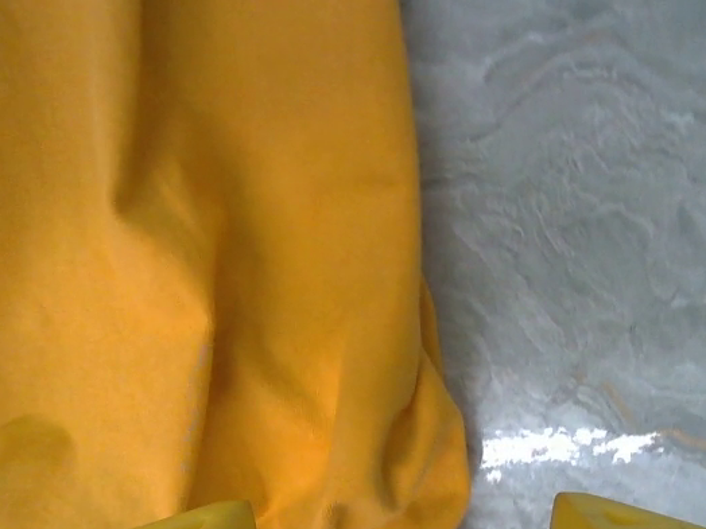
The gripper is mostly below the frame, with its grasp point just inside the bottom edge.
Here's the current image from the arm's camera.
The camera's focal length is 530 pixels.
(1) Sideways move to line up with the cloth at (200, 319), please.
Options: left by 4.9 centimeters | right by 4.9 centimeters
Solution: left by 4.9 centimeters
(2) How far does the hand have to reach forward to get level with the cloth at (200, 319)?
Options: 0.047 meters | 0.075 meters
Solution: 0.047 meters
